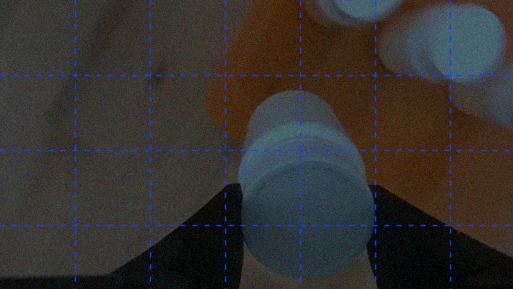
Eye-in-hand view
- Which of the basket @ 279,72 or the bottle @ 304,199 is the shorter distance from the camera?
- the bottle
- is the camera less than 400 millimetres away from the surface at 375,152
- yes
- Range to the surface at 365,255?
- 306 millimetres
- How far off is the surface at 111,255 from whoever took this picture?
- 306 millimetres
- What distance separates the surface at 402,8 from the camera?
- 245 millimetres
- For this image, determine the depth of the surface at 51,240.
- 301 millimetres
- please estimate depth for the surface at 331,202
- 92 millimetres
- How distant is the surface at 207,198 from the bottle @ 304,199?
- 202 millimetres
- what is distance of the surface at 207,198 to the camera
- 286 millimetres
